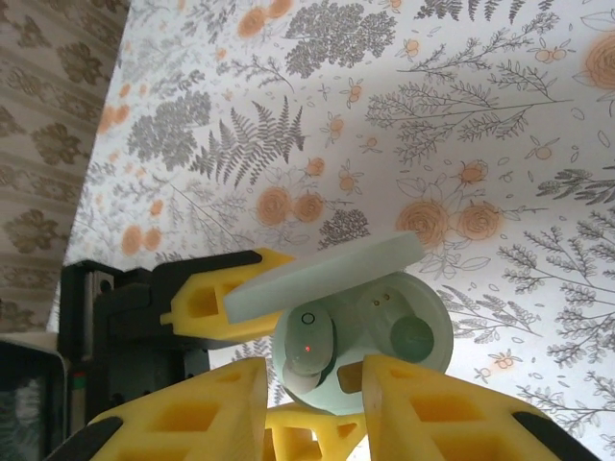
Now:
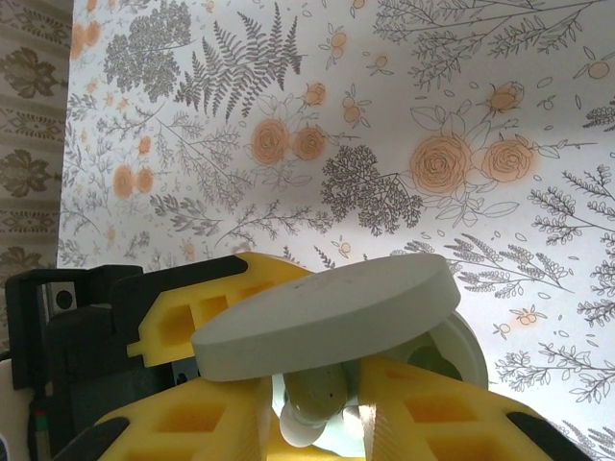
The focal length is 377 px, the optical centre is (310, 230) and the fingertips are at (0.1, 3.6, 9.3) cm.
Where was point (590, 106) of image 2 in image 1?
[540, 179]
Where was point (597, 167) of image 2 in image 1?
[550, 228]
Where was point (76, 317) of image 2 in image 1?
[120, 293]
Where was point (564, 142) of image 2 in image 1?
[523, 208]
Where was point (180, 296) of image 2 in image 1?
[206, 278]
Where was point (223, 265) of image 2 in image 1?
[243, 257]
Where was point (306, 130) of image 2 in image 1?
[306, 196]
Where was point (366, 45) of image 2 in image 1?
[359, 129]
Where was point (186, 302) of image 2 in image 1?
[211, 283]
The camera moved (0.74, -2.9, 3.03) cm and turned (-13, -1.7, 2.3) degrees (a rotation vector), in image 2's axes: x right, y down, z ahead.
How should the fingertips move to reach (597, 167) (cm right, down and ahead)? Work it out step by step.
Match in image 1: (550, 228)
Lens distortion: small
Without the rotation = (550, 228) rotated by (13, 1.7, -2.3) degrees = (572, 129)
Parallax in y = 129 - 167 = -38 px
Pixels from centre = 129 - 230 = -101 px
Depth = (focal length * move down - pixels from centre * move ahead) / parallax = (377 * (-2.9) - (-101) * 3.03) / (-38) = (-1093.3 - (-306.03)) / (-38) = -787.27 / (-38) = 20.7 cm
Right of the camera: about 16.0 cm
Down from the camera: about -3.5 cm
From the fingertips = (right, down, depth) - fingertips = (16.0, -3.5, 20.7) - (0.1, 3.6, 9.3) = (15.9, -7.1, 11.4) cm
Between the fingers? no
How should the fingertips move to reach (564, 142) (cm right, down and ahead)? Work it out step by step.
Match in image 1: (523, 208)
Lens distortion: small
Without the rotation = (523, 208) rotated by (13, 1.7, -2.3) degrees = (545, 109)
Parallax in y = 109 - 142 = -33 px
Pixels from centre = 109 - 230 = -121 px
Depth = (focal length * move down - pixels from centre * move ahead) / parallax = (377 * (-2.9) - (-121) * 3.03) / (-33) = (-1093.3 - (-366.63)) / (-33) = -726.67 / (-33) = 22.0 cm
Right of the camera: about 15.1 cm
Down from the camera: about -5.2 cm
From the fingertips = (right, down, depth) - fingertips = (15.1, -5.2, 22.0) - (0.1, 3.6, 9.3) = (15.0, -8.8, 12.7) cm
Between the fingers? no
